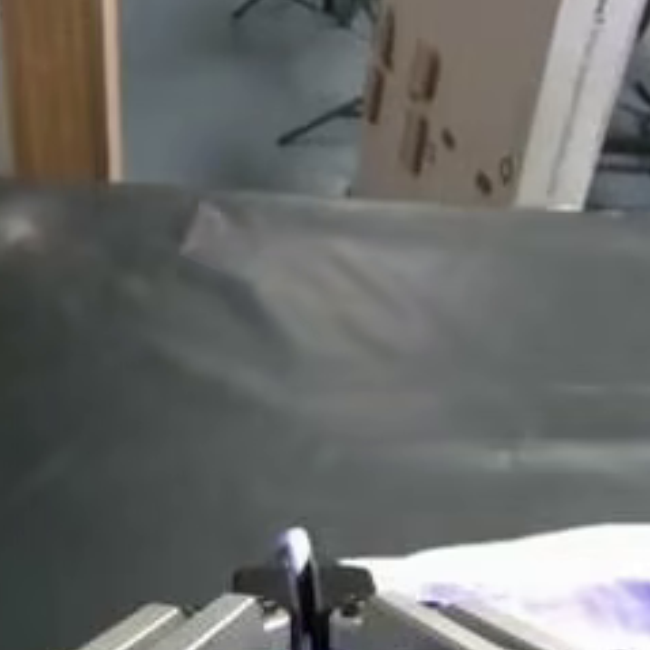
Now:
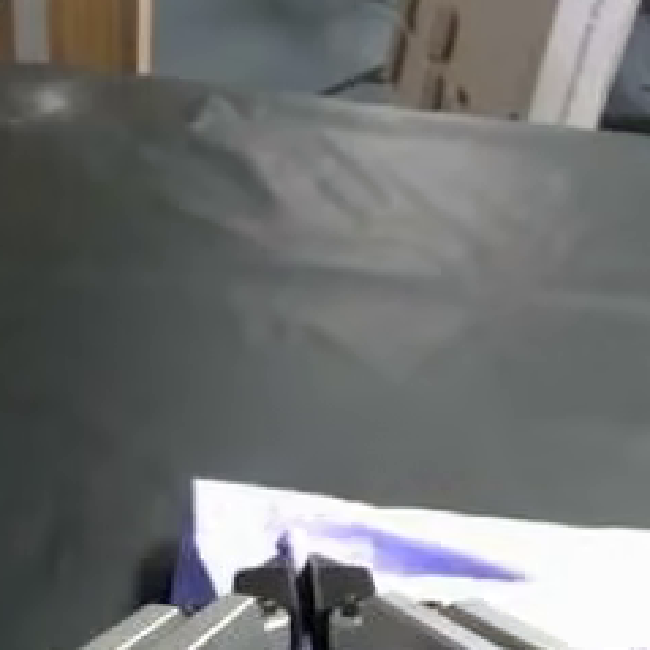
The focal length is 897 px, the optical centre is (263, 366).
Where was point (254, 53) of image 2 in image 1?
[223, 90]
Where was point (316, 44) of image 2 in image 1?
[284, 77]
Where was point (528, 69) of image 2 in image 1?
[521, 111]
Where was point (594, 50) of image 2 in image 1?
[589, 89]
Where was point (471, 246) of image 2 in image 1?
[526, 386]
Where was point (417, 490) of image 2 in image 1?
out of view
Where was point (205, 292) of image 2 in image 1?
[218, 485]
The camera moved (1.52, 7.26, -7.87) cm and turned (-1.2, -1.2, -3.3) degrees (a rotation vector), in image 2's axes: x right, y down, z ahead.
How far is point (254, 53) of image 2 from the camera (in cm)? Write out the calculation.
In image 1: (223, 90)
Lens distortion: small
With the camera's turn undone = (223, 90) rotated by (1.2, 1.2, 3.3) degrees = (258, 68)
Shift in y = 68 - 53 = 15 px
Pixels from centre = 68 - 366 = -298 px
Depth = (focal length × move down - pixels from centre × move ahead) / shift = (897 × 7.26 - (-298) × (-7.87)) / 15 = (6512.22 - 2345.26) / 15 = 4166.96 / 15 = 277.8 cm
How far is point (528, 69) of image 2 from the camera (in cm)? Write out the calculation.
In image 1: (521, 111)
Lens distortion: small
With the camera's turn undone = (521, 111) rotated by (1.2, 1.2, 3.3) degrees = (558, 105)
Shift in y = 105 - 69 = 36 px
Pixels from centre = 105 - 366 = -261 px
Depth = (focal length × move down - pixels from centre × move ahead) / shift = (897 × 7.26 - (-261) × (-7.87)) / 36 = (6512.22 - 2054.07) / 36 = 4458.15 / 36 = 123.8 cm
